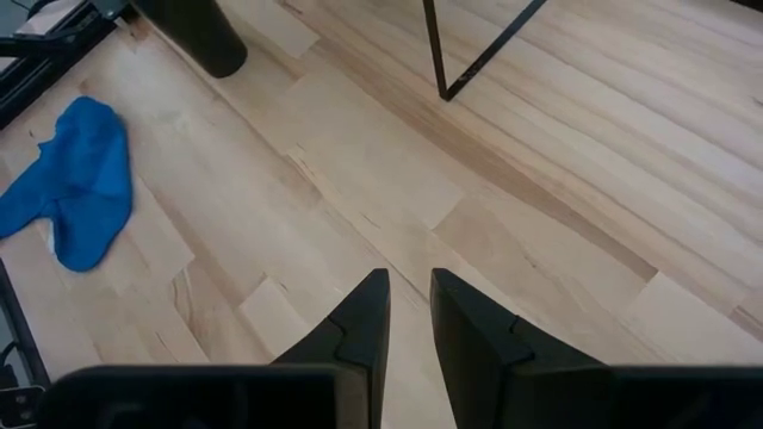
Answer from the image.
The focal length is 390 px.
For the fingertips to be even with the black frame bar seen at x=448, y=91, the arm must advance 322 mm.
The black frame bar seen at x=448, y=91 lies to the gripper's right.
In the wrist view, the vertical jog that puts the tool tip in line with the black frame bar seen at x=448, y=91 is 37 mm up.
